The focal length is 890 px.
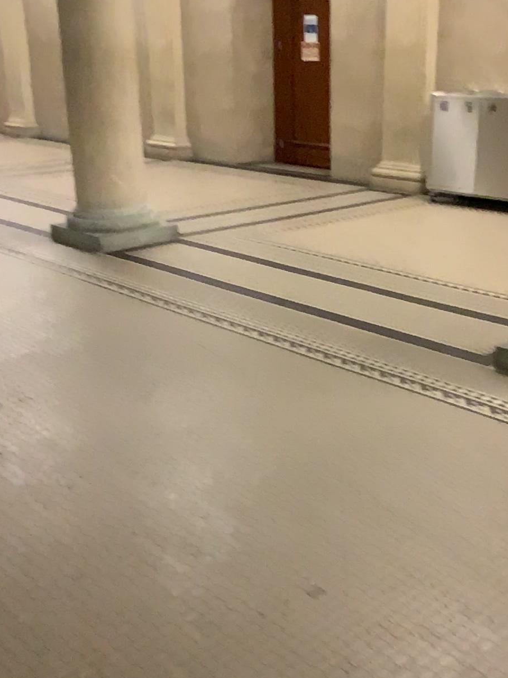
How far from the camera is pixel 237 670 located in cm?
220

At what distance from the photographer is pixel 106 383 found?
412cm

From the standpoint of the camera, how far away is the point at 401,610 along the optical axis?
94.5 inches

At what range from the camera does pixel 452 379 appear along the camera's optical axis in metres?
4.13

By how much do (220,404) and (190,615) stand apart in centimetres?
151

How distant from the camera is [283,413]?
376cm

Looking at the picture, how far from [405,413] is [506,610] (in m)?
1.43

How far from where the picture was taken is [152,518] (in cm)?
294

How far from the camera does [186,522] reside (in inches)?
114

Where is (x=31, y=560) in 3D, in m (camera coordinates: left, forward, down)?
(0.67, 2.72, 0.67)

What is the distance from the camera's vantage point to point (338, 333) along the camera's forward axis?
4.78 m

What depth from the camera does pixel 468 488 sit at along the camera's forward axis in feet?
10.1

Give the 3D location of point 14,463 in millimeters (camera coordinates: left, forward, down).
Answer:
(890, 3380, 464)

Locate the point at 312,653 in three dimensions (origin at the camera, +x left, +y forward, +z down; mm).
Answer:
(-149, 2247, 796)
